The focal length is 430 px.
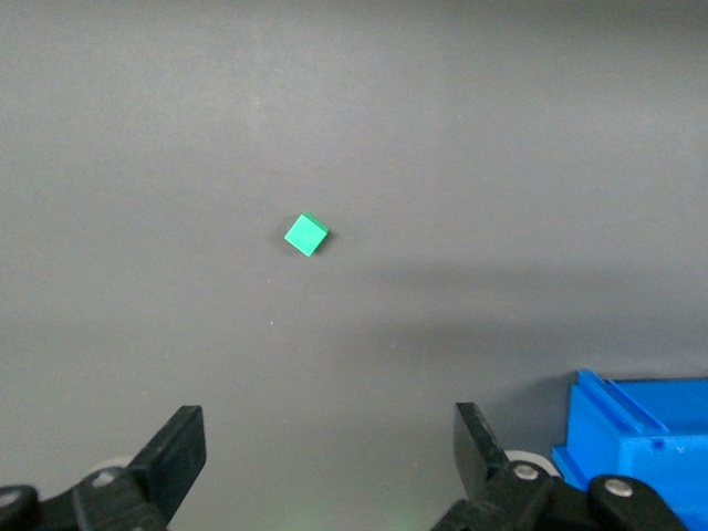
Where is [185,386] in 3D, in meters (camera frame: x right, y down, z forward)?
(-0.230, 0.156, 0.571)

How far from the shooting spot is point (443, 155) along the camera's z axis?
50.0 centimetres

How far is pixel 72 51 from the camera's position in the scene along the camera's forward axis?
1.569 feet

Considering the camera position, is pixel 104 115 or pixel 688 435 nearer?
pixel 688 435

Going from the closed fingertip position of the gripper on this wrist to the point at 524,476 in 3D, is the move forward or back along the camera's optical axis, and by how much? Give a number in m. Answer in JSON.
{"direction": "back", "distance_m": 0.062}

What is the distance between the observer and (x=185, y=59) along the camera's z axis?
0.479 meters

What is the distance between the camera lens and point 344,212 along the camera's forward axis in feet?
1.697

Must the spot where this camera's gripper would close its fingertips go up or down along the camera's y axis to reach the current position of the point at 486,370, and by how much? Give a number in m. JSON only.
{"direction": "down", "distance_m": 0.068}

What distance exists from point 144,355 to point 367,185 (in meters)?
0.366

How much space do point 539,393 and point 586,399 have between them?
6.6 centimetres

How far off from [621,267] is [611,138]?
0.156m

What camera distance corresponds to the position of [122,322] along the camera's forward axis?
1.810ft

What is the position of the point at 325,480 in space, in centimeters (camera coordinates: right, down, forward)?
(-4.5, 29.6, 60.1)

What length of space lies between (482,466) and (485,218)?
0.434 metres

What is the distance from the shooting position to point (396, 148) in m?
0.499

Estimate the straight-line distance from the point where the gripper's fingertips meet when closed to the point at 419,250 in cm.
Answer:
38.2

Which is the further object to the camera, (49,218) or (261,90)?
(49,218)

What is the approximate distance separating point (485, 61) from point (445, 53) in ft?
0.150

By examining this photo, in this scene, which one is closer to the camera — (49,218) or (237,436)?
(49,218)

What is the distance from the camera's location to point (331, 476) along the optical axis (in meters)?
0.599

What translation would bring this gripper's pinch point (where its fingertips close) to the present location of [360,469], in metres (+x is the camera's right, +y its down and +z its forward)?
(0.014, 0.216, 0.432)

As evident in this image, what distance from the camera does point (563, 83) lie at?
1.576 ft

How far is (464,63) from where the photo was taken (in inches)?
18.78

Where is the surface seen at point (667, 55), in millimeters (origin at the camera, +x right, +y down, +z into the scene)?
(344, -238, 472)

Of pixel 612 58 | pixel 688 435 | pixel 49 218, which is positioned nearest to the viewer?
pixel 688 435

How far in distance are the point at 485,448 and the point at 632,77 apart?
52.5 cm

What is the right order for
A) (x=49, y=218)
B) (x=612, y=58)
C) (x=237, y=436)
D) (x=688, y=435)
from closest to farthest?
(x=688, y=435)
(x=612, y=58)
(x=49, y=218)
(x=237, y=436)
